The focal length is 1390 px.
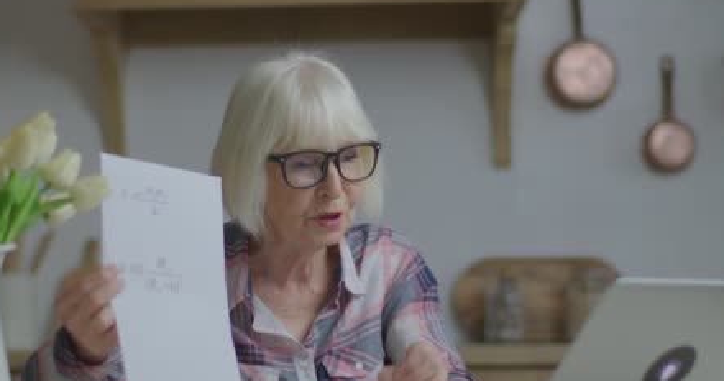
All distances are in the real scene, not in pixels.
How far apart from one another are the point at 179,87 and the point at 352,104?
5.76ft

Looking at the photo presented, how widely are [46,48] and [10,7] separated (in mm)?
140

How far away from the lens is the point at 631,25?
3438 millimetres

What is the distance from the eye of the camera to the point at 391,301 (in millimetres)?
1815

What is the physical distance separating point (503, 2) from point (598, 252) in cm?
69

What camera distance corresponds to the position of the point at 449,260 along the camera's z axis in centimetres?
340

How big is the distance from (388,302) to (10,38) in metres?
1.95

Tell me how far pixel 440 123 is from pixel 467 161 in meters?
0.11

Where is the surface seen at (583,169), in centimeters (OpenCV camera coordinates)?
(54, -5, 341)

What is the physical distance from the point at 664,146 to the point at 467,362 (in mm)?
791

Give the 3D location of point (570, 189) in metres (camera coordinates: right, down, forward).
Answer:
(0.51, 0.00, 3.41)

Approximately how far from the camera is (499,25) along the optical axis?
3233 mm

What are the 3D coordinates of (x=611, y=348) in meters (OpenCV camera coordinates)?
(0.19, 0.12, 1.07)

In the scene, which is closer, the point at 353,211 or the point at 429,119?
the point at 353,211

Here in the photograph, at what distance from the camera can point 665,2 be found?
11.3ft

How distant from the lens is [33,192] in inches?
47.1

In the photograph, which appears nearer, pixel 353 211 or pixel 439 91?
pixel 353 211

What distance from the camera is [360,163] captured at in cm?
172

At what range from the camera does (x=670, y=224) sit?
11.2 ft

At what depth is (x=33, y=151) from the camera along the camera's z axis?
3.80ft

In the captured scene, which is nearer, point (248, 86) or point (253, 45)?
point (248, 86)
